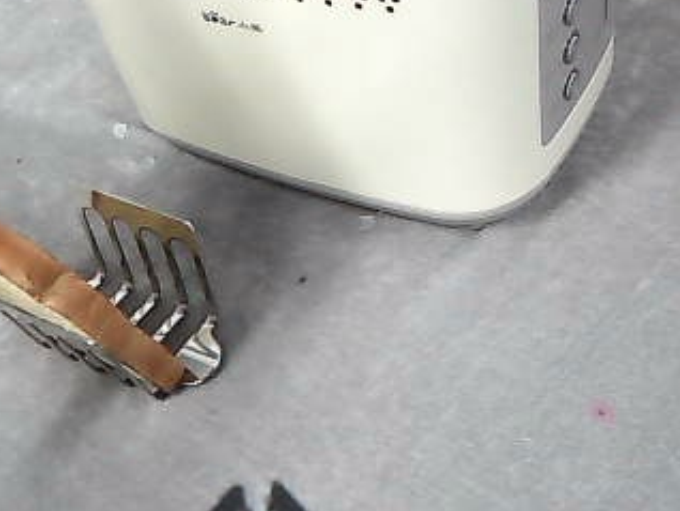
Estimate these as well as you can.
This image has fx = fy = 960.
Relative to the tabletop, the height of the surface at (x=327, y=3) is 138 millimetres.
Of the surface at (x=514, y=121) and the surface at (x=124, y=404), the surface at (x=514, y=121) is higher.
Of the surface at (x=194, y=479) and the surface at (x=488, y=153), the surface at (x=194, y=479) is lower.
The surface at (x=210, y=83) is 76 millimetres above the tabletop.
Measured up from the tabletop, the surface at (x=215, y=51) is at 99 millimetres.
